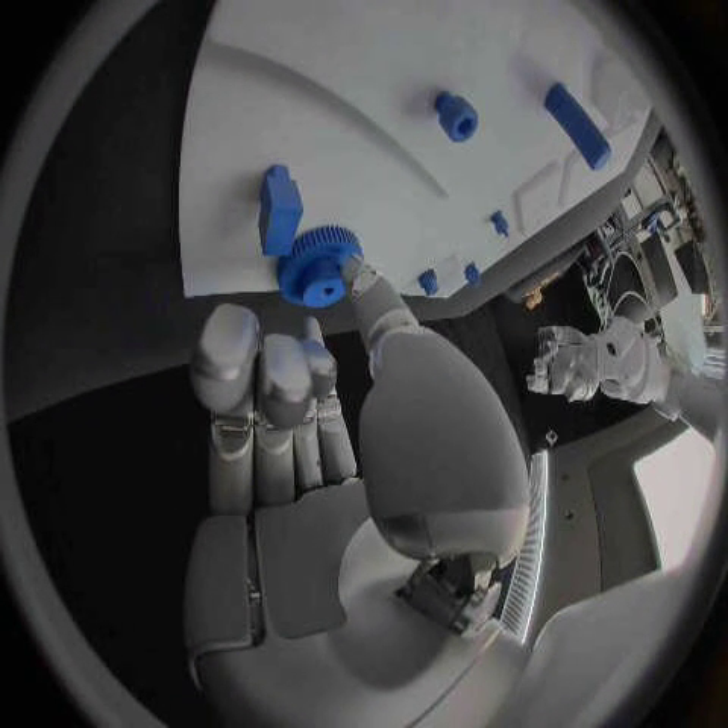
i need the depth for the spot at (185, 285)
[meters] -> Around 0.097 m.
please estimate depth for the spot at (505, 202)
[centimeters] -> Estimated at 13.8 cm.
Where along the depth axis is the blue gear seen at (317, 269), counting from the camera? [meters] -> Somewhere near 0.120 m.
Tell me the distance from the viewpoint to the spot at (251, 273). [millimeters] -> Somewhere near 121 mm.
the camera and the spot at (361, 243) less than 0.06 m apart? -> No.
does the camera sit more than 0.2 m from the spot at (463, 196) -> No.
